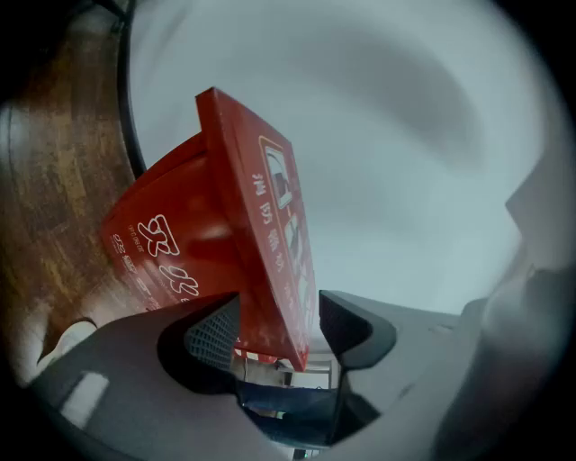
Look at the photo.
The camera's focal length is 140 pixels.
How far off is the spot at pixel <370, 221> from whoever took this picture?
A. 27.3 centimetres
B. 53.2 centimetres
A

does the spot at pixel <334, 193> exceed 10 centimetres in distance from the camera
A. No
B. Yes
B

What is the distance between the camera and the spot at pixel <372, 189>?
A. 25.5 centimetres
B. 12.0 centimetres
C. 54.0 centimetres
A

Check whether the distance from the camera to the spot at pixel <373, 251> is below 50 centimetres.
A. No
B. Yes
B

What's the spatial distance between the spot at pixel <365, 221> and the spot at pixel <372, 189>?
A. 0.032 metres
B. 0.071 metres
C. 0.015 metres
B

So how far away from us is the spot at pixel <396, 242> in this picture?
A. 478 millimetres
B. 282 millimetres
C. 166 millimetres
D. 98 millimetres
B

